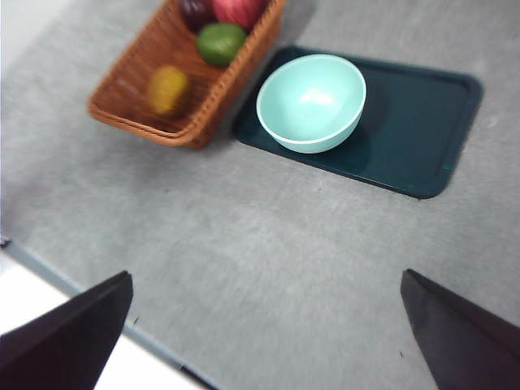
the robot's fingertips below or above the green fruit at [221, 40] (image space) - Below.
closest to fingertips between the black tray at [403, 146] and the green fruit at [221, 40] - The black tray.
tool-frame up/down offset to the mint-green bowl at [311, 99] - Up 1.7 centimetres.
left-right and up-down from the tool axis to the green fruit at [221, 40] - Left 5.9 centimetres and up 8.6 centimetres.
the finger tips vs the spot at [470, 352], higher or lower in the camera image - Higher.
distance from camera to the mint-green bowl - 45.0 centimetres.
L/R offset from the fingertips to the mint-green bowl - Right 5.5 centimetres.
